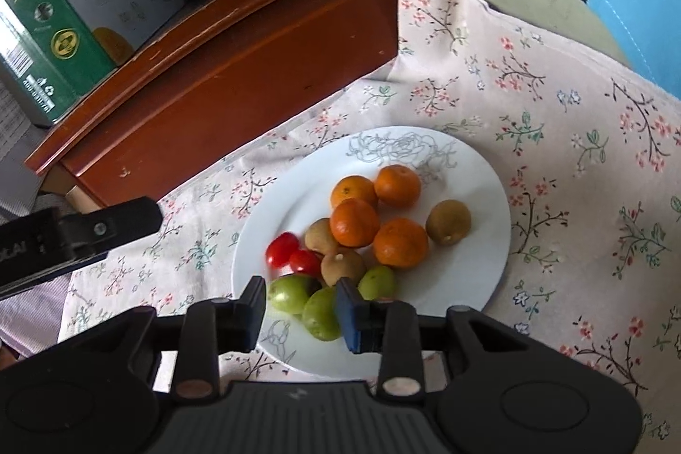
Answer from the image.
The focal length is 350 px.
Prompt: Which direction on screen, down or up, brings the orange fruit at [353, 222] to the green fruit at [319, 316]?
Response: down

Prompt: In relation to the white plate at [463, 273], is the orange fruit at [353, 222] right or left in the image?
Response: left

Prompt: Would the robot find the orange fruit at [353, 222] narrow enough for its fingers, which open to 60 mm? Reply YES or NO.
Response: YES

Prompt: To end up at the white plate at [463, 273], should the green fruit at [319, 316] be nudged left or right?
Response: right

